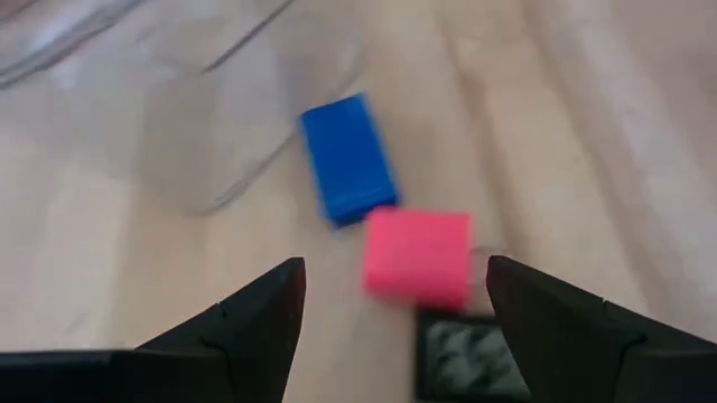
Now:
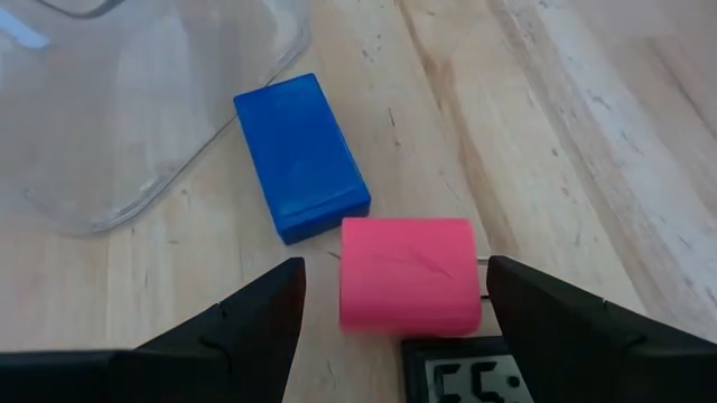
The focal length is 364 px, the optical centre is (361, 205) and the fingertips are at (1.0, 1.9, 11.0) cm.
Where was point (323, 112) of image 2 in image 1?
[366, 126]
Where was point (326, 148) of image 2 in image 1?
[367, 155]
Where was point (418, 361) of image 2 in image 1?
[429, 323]
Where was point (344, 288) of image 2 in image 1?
[369, 265]
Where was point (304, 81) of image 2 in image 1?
[351, 102]
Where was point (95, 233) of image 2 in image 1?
[200, 213]
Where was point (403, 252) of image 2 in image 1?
[416, 239]
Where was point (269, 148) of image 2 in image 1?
[324, 154]
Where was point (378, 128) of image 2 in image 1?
[416, 136]
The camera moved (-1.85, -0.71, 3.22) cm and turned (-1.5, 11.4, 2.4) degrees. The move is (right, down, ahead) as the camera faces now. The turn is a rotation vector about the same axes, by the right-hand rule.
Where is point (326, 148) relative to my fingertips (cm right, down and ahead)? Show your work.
Same point in image 1: (367, 155)
Lens distortion: small
Corrected for the turn = (367, 155) rotated by (1.5, -11.4, -2.4) degrees = (291, 146)
Shift in x = 291 - 326 = -35 px
Pixels from centre = 291 - 361 = -70 px
Depth = (focal length · move right - pixels from centre · move ahead) / shift = (364 · (-1.85) - (-70) · 3.22) / (-35) = (-673.4 - (-225.4)) / (-35) = -448 / (-35) = 12.8 cm
Right of the camera = (x - centre x) · depth / focal length = (326 - 361) · 12.8 / 364 = -1.2 cm
Down from the camera = (y - centre y) · depth / focal length = (148 - 205) · 12.8 / 364 = -2.0 cm
Offset = (right, down, depth) - fingertips = (-1.2, -2.0, 12.8) - (1.0, 1.9, 11.0) = (-2.2, -3.9, 1.8) cm
If I closed now, would that point be between the fingertips? no
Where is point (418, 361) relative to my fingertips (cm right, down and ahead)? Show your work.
Same point in image 1: (429, 323)
Lens distortion: small
Corrected for the turn = (429, 323) rotated by (1.5, -11.4, -2.4) degrees = (360, 309)
Shift in x = 360 - 418 = -58 px
Pixels from centre = 360 - 361 = -1 px
Depth = (focal length · move right - pixels from centre · move ahead) / shift = (364 · (-1.85) - (-1) · 3.22) / (-58) = (-673.4 - (-3.22)) / (-58) = -670.18 / (-58) = 11.6 cm
Right of the camera = (x - centre x) · depth / focal length = (418 - 361) · 11.6 / 364 = 1.8 cm
Down from the camera = (y - centre y) · depth / focal length = (361 - 205) · 11.6 / 364 = 5.0 cm
Offset = (right, down, depth) - fingertips = (1.8, 5.0, 11.6) - (1.0, 1.9, 11.0) = (0.8, 3.1, 0.6) cm
If I closed now, would that point be between the fingertips? no
